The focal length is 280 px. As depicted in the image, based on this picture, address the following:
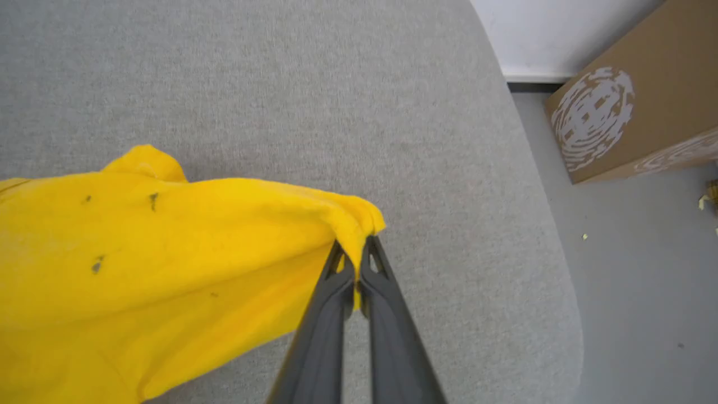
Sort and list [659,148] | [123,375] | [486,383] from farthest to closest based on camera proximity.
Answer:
[659,148], [486,383], [123,375]

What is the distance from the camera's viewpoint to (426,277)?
0.205m

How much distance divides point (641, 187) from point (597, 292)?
1.092ft

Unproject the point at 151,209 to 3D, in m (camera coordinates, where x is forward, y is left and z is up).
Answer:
(0.123, 0.092, -0.004)

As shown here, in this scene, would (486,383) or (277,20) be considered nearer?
(486,383)

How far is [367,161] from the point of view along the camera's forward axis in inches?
8.63

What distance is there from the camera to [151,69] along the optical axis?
210 millimetres

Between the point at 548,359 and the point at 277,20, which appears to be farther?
the point at 277,20

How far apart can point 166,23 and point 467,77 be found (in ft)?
0.912

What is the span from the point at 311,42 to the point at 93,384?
0.270 metres

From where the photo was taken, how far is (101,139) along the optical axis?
187 mm

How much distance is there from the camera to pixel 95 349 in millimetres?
119

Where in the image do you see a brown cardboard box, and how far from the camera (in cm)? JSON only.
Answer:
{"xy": [633, 95], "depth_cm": 52.4}

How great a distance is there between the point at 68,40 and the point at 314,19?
0.204 meters

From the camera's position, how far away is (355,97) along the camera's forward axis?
0.235 m

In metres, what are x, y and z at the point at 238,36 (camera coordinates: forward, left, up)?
(0.235, 0.102, 0.142)

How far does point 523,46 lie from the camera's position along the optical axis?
597 mm

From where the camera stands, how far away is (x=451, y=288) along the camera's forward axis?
0.208 meters
